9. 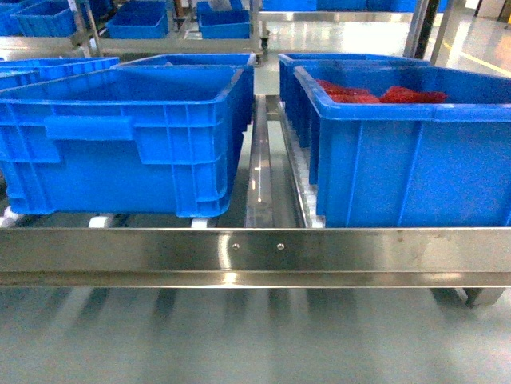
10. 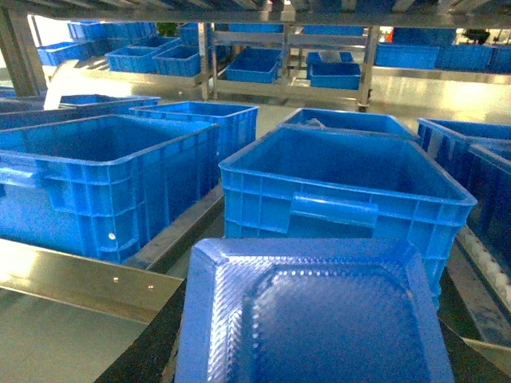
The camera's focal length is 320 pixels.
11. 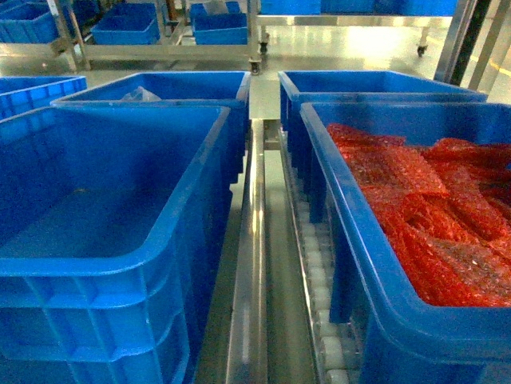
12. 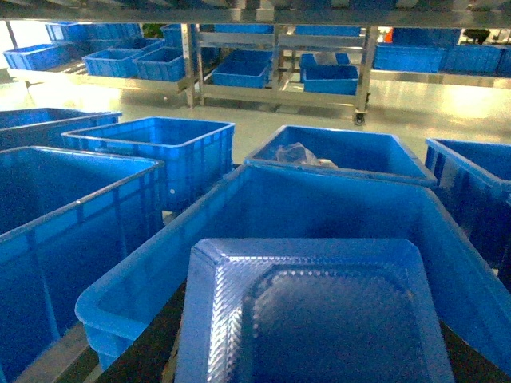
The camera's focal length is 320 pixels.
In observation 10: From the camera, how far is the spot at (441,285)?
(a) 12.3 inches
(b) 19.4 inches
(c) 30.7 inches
b
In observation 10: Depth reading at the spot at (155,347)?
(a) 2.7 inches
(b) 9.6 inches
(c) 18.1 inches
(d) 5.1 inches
a
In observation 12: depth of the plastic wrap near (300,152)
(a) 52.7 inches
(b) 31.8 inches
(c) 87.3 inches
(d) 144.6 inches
b
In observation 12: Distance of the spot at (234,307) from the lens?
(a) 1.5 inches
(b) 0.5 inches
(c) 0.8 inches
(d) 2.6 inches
d
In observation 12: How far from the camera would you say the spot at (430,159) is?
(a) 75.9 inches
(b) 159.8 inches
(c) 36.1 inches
c
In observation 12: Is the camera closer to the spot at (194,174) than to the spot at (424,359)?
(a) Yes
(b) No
b
